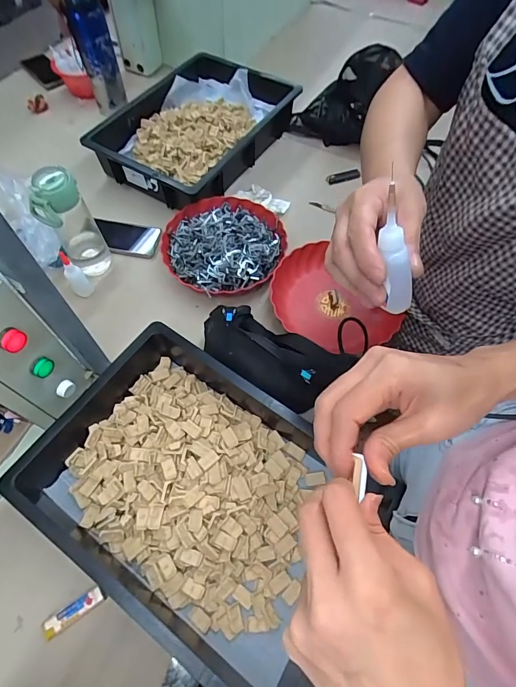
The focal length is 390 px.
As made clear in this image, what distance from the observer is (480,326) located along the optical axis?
58.9cm

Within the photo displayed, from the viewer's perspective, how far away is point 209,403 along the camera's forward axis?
622 millimetres

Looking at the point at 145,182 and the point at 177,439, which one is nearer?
the point at 177,439

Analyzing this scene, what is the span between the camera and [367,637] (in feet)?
0.538

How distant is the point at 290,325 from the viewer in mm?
739

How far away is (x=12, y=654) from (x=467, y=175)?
2.743 ft

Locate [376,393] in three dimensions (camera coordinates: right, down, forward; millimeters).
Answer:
(71, 30, 233)

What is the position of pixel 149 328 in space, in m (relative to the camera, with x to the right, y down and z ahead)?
(-0.172, -0.024, 0.617)

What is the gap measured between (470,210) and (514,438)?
28.2 cm

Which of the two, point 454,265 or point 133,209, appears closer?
point 454,265

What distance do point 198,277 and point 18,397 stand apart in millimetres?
356

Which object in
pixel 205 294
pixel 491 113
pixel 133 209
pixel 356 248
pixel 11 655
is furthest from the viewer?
pixel 133 209

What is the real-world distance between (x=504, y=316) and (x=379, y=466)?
448 millimetres

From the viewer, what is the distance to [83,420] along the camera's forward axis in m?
0.611

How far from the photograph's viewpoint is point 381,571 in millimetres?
170

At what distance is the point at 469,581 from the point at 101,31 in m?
1.276

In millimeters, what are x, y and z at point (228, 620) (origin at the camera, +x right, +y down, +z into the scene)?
(-38, 359, 504)

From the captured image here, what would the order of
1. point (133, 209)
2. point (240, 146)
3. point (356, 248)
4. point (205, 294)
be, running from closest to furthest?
point (356, 248)
point (205, 294)
point (240, 146)
point (133, 209)

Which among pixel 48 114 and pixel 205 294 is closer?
pixel 205 294

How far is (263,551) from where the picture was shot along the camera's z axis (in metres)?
0.536

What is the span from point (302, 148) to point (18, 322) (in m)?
0.818

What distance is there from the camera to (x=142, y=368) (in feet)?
2.191

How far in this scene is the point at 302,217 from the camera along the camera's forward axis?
0.841m
